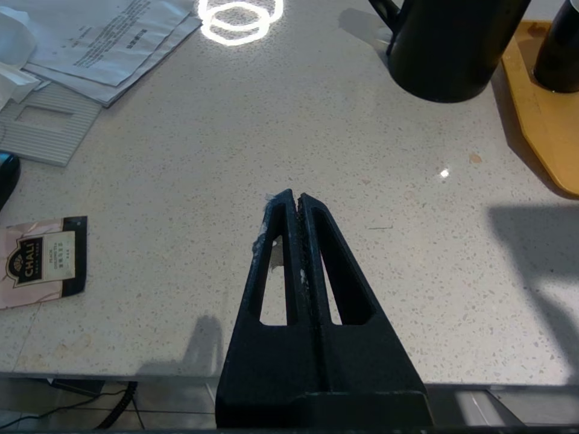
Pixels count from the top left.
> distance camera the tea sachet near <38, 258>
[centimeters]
Somewhere near 36.6 centimeters.
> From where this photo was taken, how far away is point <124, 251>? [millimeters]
It's roughly 377 millimeters from the lens.
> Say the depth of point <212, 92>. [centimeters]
Maybe 49.7 centimeters.
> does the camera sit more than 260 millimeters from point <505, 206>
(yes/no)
Yes.
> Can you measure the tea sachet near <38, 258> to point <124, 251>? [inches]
Roughly 3.3 inches.
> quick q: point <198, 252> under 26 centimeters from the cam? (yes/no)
No.
